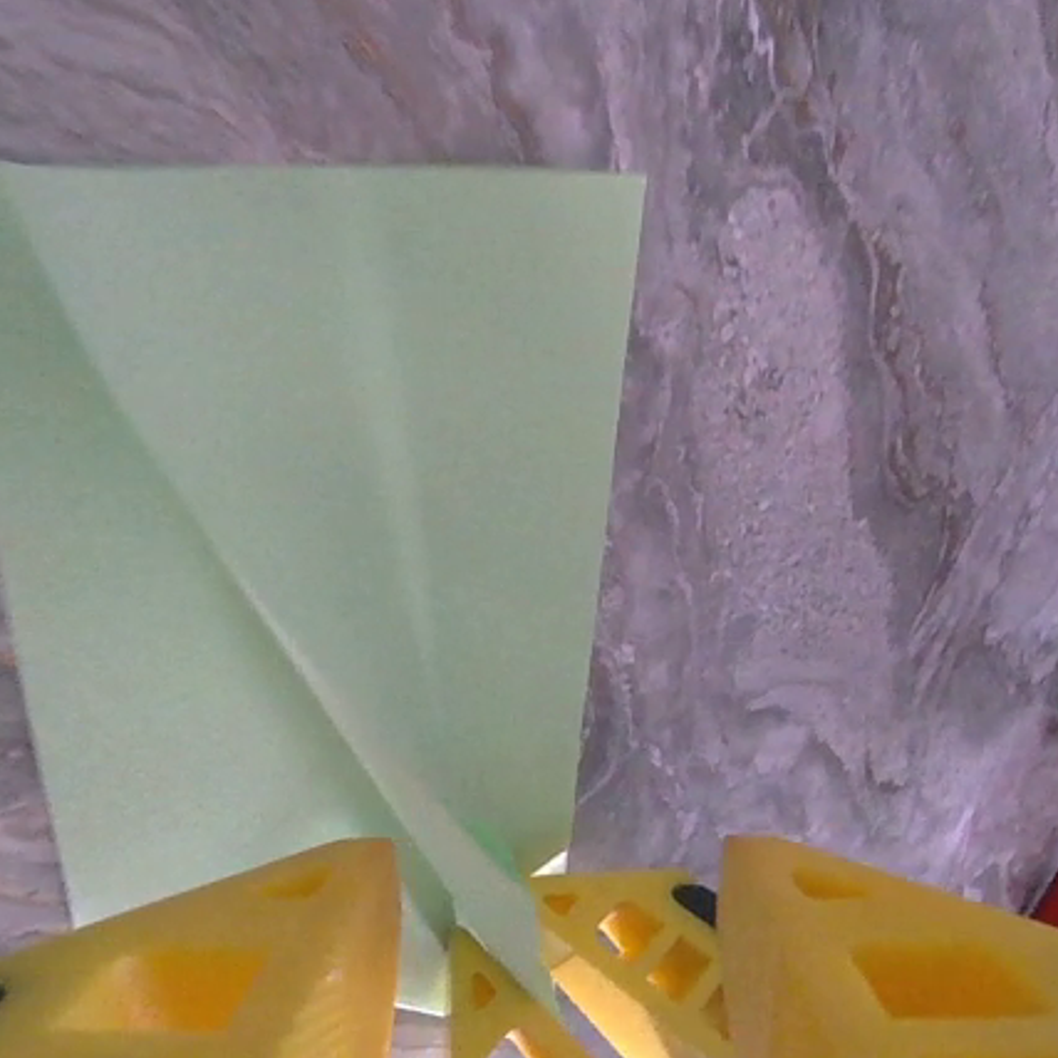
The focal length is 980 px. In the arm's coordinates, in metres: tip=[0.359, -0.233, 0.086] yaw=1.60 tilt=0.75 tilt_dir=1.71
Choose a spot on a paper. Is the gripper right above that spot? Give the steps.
Paper: at (296, 412)
Spot straight below the gripper: (230, 640)
Error right in the picture ≈ 0.013 m
Error up in the picture ≈ 0.032 m
Picture right, in the arm's axes = (cos(yaw), sin(yaw)) = (cos(1.60), sin(1.60)) = (-0.029, 1.000)
Picture up, in the arm's axes = (-sin(yaw), cos(yaw)) = (-1.000, -0.029)
Move = error right · picture right + error up · picture up = 0.013 · (-0.029, 1.000) + 0.032 · (-1.000, -0.029) = (-0.032, 0.012) m
Goal = tip + move = (0.359, -0.233) + (-0.032, 0.012) = (0.327, -0.221) m
Distance to move = √((-0.032)² + 0.012²) = 0.034 m
Lined up (within 0.02 m)? 0.034 ≥ 0.02, so no
